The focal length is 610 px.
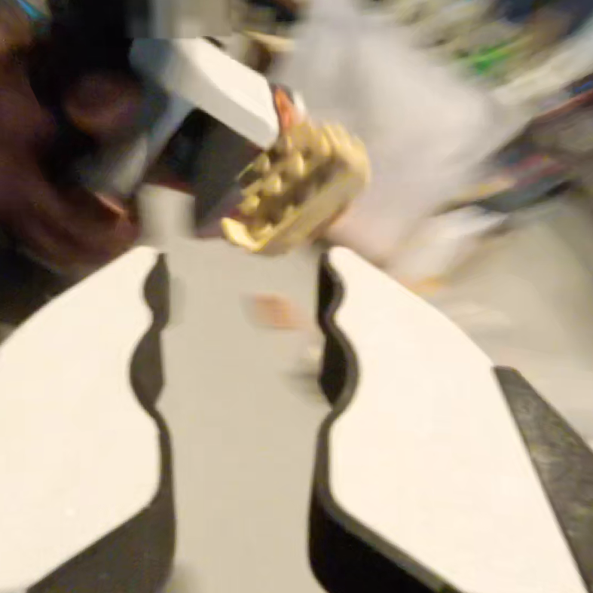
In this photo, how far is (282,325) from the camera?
0.347 m

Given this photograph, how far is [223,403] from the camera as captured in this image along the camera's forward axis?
0.904ft

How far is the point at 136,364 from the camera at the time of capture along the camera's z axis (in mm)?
92

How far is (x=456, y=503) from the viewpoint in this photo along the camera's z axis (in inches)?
2.92

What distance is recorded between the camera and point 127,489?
0.071 meters
